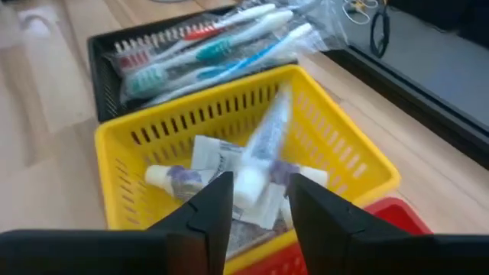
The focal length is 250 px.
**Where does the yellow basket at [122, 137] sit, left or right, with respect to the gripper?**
Should be left.

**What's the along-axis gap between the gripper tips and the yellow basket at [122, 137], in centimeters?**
Close to 6.0 cm.

